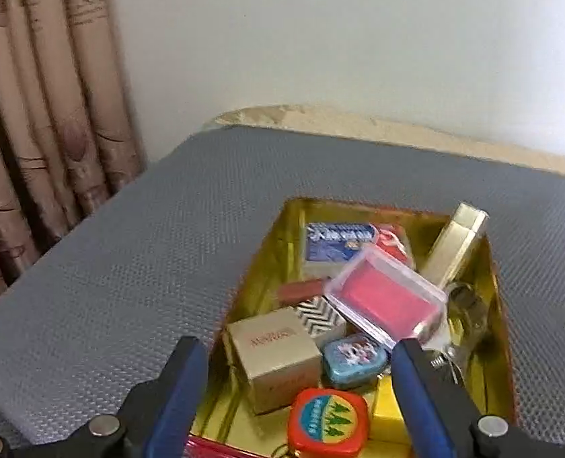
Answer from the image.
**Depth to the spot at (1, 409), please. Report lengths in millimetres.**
approx. 249 millimeters

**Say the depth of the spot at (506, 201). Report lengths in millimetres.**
approx. 432 millimeters

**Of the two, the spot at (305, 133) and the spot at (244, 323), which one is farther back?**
the spot at (305, 133)

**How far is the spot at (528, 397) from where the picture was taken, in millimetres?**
approx. 233 millimeters

